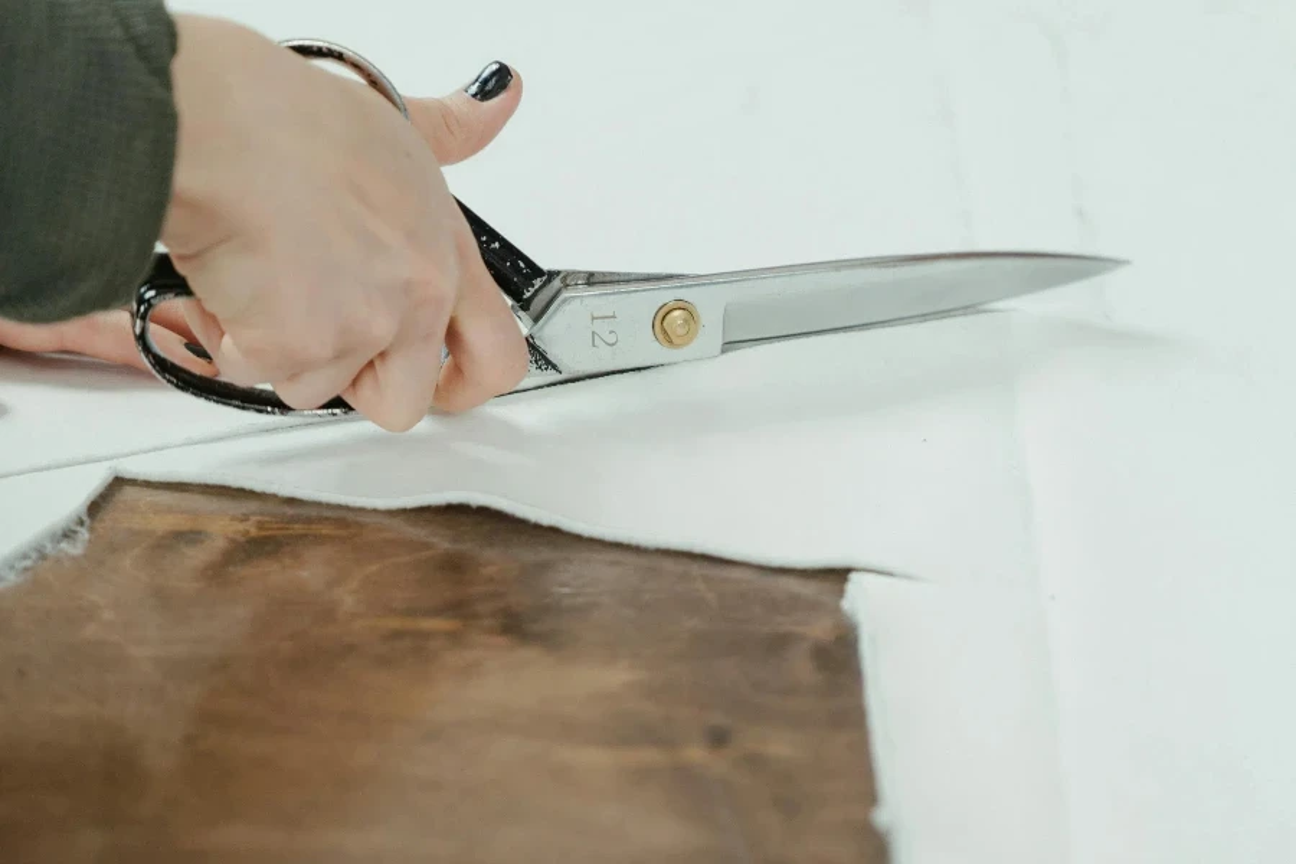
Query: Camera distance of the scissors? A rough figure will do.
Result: Roughly 20 inches
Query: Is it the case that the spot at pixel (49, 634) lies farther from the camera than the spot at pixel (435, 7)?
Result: No
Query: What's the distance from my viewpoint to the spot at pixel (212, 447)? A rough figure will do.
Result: Roughly 20 inches
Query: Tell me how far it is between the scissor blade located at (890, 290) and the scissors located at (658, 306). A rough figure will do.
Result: Roughly 3 inches
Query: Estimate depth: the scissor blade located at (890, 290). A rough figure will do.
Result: Roughly 20 inches
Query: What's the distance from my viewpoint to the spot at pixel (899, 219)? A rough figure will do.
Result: Roughly 23 inches
